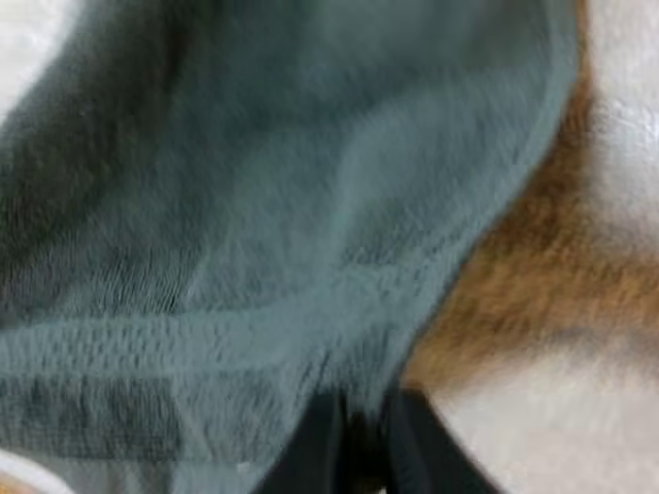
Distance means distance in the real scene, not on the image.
The spot at pixel (618, 97) and the spot at pixel (24, 34) sit about 33.4 cm from each other.
Looking through the camera, the spot at pixel (618, 97) is about 19.9 cm away.
Seen from the camera, the spot at pixel (24, 34) lies at a depth of 37.3 cm.
The segment joining the spot at pixel (644, 478) and the spot at pixel (621, 414) has a length of 2.2 cm.
In camera coordinates, the spot at pixel (530, 385) has a depth of 22.6 cm.
